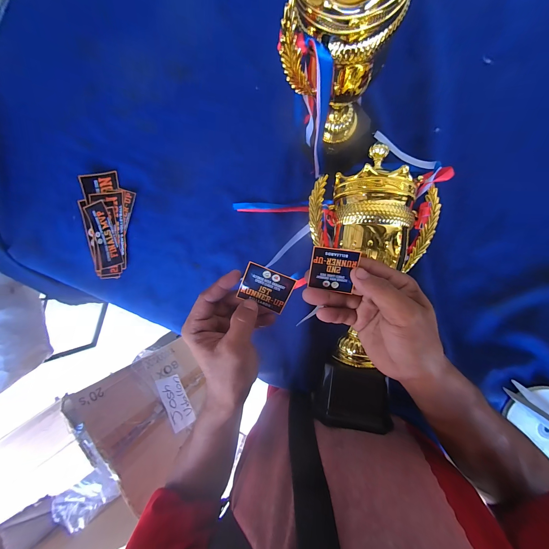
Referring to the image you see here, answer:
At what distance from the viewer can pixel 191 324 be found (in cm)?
25.1

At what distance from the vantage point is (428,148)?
36.6cm

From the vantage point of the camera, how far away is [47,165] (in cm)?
48.1

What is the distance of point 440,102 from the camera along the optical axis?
35.9 cm

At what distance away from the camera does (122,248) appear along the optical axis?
0.456 metres

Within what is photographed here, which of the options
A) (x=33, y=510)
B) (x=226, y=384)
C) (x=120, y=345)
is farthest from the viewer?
(x=120, y=345)

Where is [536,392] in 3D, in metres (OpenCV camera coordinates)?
(0.355, 0.160, 0.339)

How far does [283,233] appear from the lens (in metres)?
0.416

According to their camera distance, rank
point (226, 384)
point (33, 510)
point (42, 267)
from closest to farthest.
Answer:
point (226, 384) → point (42, 267) → point (33, 510)

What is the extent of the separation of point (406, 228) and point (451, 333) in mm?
184

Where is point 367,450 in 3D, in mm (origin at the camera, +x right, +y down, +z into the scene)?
(102, 193, 276)

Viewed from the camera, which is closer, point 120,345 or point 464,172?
point 464,172

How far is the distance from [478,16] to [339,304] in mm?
472

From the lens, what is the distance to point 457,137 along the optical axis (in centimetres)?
35.8

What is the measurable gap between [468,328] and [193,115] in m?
0.557

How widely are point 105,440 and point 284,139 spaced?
585 mm

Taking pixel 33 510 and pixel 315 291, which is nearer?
pixel 315 291

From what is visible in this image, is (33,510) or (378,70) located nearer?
(378,70)

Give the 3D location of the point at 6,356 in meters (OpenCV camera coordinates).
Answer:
(-0.536, 0.163, 0.500)

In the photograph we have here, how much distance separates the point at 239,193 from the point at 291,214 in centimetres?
9.7

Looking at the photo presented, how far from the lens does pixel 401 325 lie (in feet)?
0.701

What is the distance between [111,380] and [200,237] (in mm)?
329

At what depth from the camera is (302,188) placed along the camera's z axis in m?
0.400
